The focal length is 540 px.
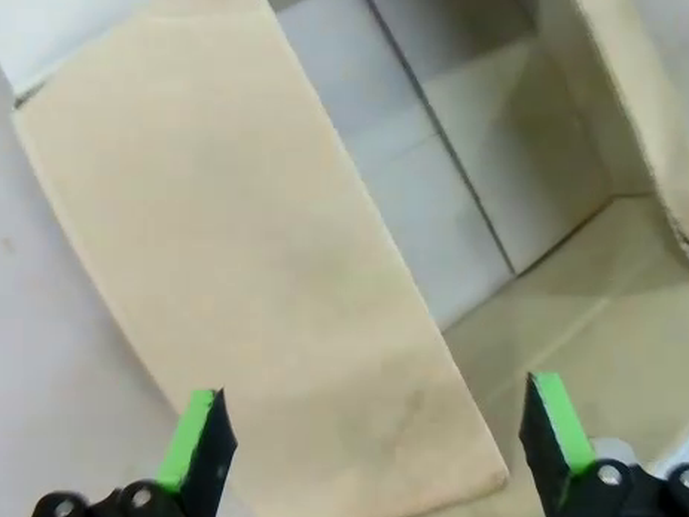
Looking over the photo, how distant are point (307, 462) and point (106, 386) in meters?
0.166

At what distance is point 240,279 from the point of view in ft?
0.657

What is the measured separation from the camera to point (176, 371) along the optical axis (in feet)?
0.727

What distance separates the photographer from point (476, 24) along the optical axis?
1.201 ft

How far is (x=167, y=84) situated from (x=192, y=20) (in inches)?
0.99

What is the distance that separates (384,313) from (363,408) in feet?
0.139

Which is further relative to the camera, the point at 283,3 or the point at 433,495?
the point at 283,3

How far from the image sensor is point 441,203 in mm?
370

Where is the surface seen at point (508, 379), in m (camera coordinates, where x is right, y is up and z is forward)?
(0.089, -0.066, 0.281)

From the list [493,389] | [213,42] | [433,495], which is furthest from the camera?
[493,389]

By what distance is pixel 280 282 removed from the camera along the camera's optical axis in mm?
198

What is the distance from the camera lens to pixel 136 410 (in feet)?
1.063

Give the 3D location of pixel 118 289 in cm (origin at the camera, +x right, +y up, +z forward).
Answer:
(-9.5, -1.4, 21.4)

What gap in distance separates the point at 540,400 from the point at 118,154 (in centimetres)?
17.0

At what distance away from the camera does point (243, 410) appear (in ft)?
0.722

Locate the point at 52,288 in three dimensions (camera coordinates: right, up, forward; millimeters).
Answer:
(-181, -20, 303)

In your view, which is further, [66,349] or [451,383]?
[66,349]

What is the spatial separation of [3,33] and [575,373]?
1.033 feet

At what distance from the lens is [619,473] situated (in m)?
0.092

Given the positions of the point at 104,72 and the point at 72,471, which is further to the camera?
the point at 72,471

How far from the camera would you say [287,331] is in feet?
0.667

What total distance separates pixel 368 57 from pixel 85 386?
0.286 meters

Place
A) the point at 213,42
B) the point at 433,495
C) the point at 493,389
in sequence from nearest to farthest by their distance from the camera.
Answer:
the point at 213,42
the point at 433,495
the point at 493,389
